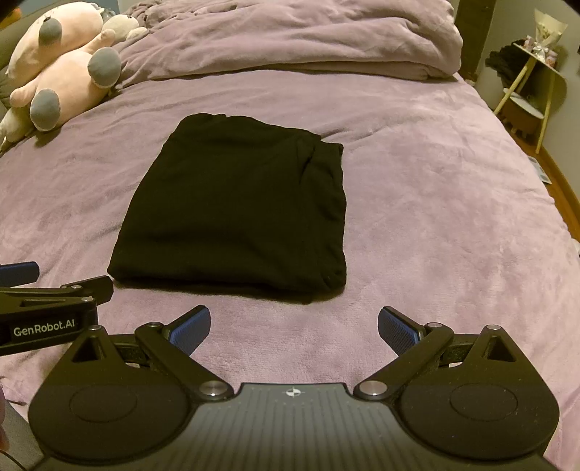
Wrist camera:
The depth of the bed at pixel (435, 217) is 284 mm.
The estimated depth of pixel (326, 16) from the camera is 517 mm.
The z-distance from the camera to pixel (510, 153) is 377 mm.
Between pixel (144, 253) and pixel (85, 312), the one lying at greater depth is pixel (144, 253).
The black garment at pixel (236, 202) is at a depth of 250 mm.
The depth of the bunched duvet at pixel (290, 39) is 514 mm.
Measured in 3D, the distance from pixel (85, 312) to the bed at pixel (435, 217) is 327 mm.
